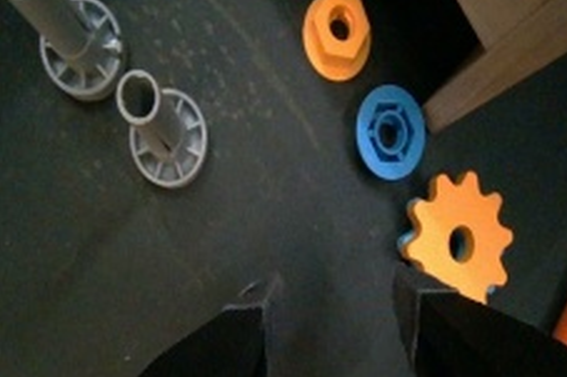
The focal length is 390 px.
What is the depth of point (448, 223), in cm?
17.9
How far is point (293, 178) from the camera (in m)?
0.184
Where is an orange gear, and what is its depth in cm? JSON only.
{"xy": [458, 238], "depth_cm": 19.1}
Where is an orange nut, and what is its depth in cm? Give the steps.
Position in the image: (335, 23)
Endpoints: (303, 34), (368, 34)
Size in the image = 368 - 303 = 65 px
Real size: about 3.0 cm
Depth = focal length * real size / size in the image = 390 * 3.0 / 65 = 18.0 cm
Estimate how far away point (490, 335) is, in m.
0.090
